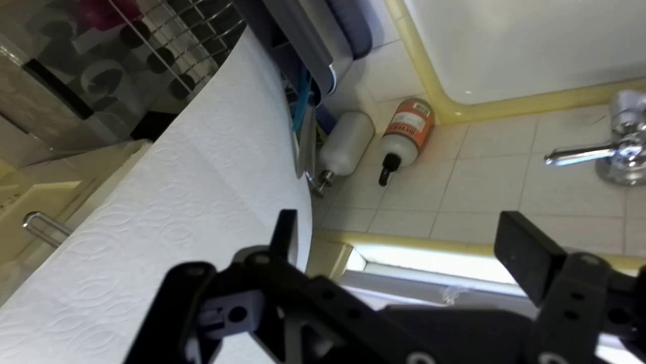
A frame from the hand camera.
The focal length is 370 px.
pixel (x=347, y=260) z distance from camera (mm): 606
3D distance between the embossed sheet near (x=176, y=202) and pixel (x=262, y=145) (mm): 146
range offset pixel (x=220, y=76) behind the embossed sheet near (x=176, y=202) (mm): 64
